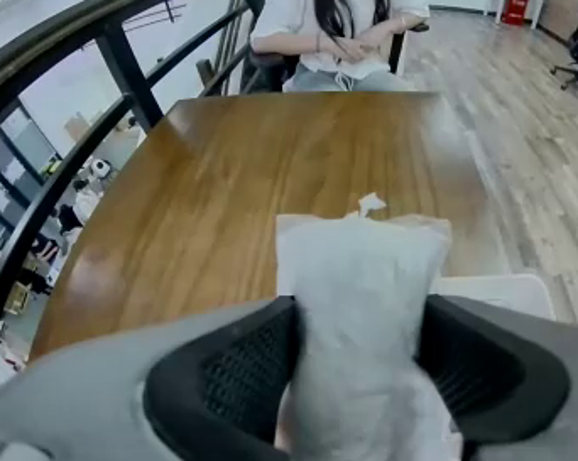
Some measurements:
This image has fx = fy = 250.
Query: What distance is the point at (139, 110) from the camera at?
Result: 57.6 centimeters
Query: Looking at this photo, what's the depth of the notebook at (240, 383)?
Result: No notebook in this image
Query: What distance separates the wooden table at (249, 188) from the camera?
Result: 36.1 centimeters
